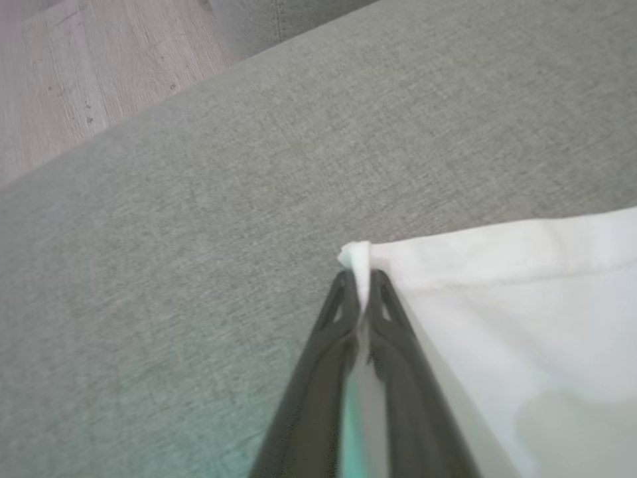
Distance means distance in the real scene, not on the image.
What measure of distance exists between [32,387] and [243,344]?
0.080 meters

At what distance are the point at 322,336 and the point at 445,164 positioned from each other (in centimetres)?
7.5

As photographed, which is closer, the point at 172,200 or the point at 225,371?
the point at 225,371

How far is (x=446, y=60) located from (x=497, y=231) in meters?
0.077

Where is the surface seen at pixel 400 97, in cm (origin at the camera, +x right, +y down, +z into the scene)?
(3.2, -5.5, 12.5)

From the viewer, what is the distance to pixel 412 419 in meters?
0.057

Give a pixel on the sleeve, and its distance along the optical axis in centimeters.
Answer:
[566, 291], 8.6 centimeters

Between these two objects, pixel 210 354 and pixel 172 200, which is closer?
pixel 210 354

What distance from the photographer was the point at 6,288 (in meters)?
0.137

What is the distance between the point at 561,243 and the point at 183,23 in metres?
0.783

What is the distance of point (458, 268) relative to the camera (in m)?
0.096

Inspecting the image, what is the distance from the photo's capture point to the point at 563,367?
0.258 ft

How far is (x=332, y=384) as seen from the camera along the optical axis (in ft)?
0.216

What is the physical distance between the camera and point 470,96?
0.118 m

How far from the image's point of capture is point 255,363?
104 millimetres

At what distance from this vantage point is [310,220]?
0.379ft

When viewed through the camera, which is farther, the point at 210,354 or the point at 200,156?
the point at 200,156

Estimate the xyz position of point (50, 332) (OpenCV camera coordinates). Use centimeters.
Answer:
(-9.7, 3.4, 12.5)
